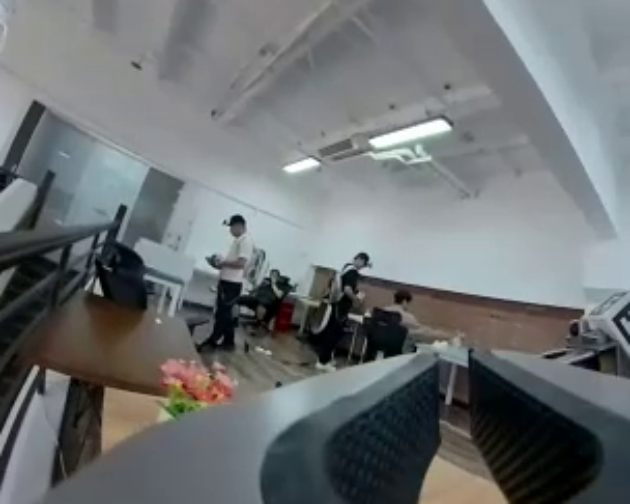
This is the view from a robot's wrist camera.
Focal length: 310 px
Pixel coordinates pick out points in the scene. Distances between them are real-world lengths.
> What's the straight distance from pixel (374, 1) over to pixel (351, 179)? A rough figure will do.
3.9 metres
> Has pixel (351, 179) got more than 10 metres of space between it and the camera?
No
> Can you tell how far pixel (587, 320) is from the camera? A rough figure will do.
0.3 metres
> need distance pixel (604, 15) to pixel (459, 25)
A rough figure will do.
1.8 metres
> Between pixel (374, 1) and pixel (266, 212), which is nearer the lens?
Pixel (374, 1)
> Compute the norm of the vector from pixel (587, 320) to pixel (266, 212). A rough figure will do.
6.6 metres
